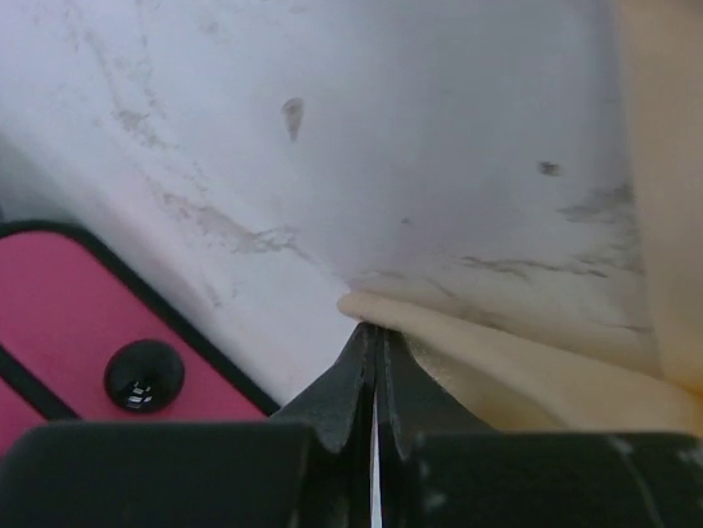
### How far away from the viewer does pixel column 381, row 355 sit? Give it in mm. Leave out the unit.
109

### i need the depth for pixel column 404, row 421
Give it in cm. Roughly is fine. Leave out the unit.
8

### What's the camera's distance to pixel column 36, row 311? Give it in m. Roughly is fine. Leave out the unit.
0.22

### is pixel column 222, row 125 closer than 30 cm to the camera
Yes.

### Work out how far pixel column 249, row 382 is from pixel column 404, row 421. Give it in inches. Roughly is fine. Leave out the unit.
7

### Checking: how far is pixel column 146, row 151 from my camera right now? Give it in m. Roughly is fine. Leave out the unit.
0.17

